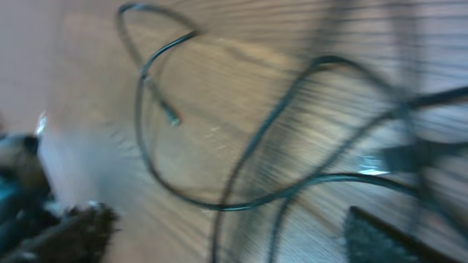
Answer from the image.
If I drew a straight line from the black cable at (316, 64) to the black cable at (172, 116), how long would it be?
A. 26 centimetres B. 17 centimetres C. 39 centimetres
B
